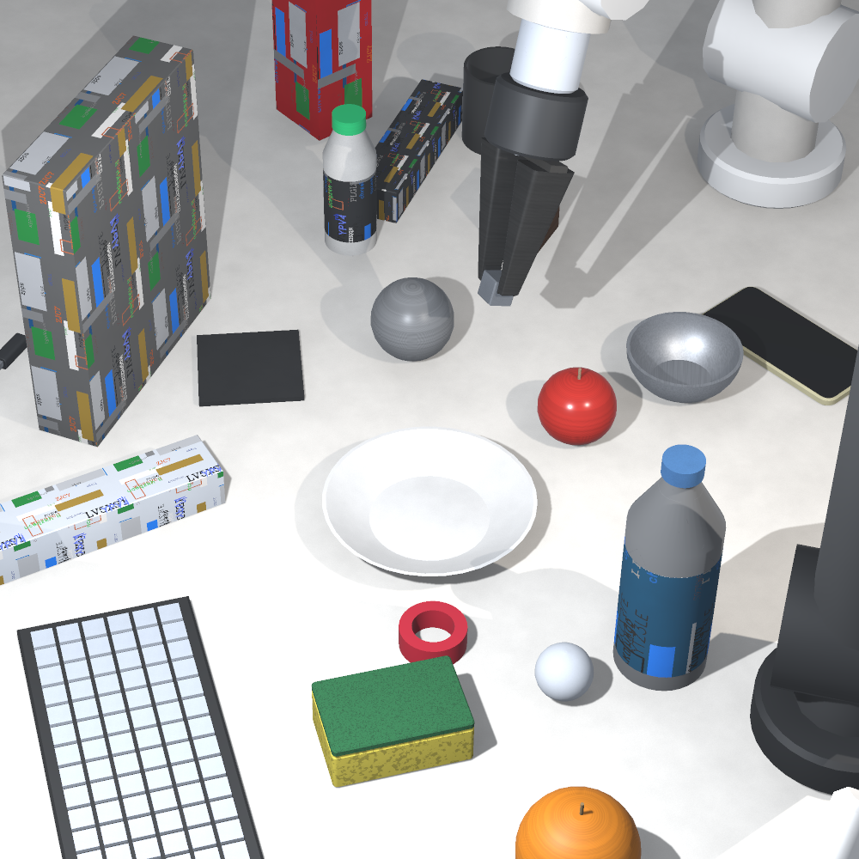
Question: How far apart are the ball at column 412, row 319 and the box at column 110, row 238 in real space, point to point in meters? Number only.
Answer: 0.3

Question: How far does the ball at column 412, row 319 lie from the point of view of this shot in meters? Number only.
Answer: 1.8

Question: What's the distance to the box at column 110, row 238 from the camera position in meters? Number only.
Answer: 1.7

Question: Is the point at column 155, row 819 farther from the camera than the point at column 451, row 113?
Answer: no

Question: From this vantage point, how far off is the tile at column 249, row 368 in meters? Number only.
Answer: 1.8

Question: Compute the depth of the point at column 726, row 494 in camera coordinates. Answer in meters. Number only.
Answer: 1.7

